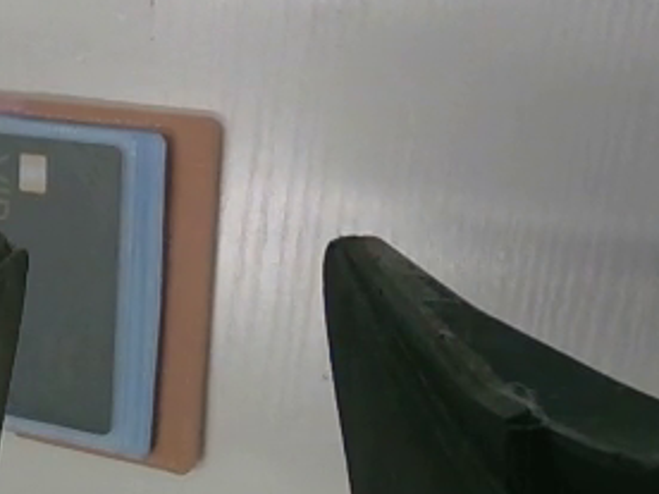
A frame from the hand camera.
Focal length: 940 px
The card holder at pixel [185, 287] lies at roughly 10.4 in from the camera.
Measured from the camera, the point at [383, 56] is 9.5 in away.
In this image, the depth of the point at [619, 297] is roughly 9.7 in.
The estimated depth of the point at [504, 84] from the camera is 9.4 in.
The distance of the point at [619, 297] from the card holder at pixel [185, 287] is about 4.4 in.
